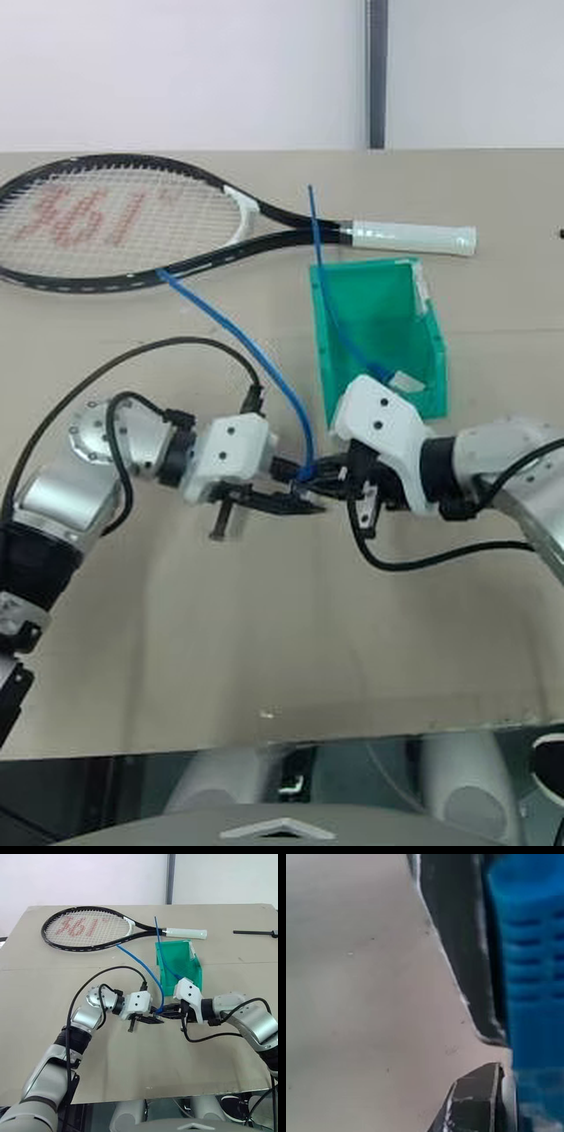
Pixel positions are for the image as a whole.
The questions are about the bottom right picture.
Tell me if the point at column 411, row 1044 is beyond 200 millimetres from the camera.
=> no
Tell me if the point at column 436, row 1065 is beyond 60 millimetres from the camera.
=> yes
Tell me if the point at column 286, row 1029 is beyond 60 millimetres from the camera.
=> yes
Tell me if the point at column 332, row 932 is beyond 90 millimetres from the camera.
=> yes
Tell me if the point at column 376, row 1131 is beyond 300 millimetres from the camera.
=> no
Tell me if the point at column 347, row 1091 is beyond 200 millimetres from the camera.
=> no
